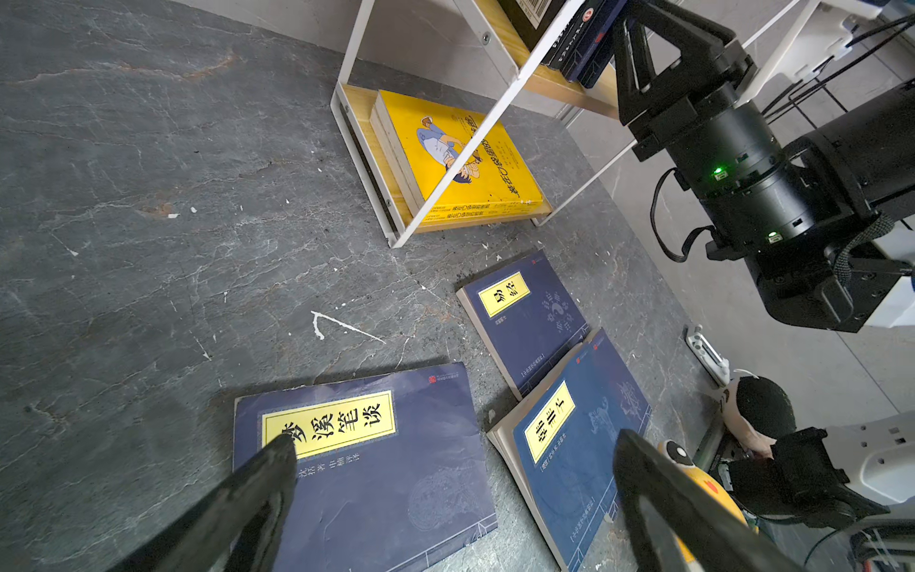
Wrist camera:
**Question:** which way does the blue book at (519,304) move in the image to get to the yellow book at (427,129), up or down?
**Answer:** up

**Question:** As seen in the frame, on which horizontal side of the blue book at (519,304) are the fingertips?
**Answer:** left

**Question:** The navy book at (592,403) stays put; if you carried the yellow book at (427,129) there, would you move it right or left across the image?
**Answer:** right

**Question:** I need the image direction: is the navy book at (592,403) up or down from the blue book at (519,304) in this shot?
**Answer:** down

